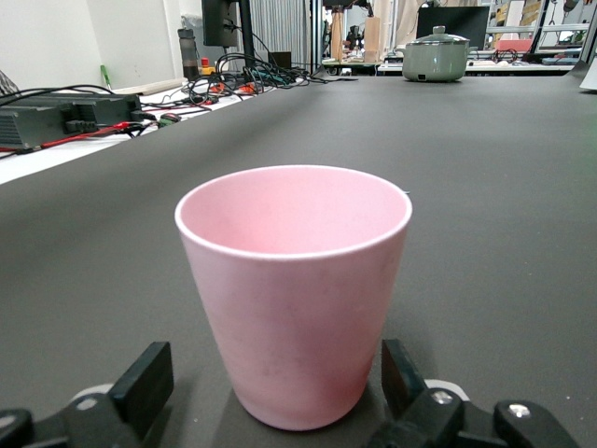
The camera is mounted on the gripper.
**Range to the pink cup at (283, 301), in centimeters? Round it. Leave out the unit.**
9

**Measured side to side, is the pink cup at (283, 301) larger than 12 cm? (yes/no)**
no

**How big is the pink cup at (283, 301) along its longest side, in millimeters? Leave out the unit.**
95

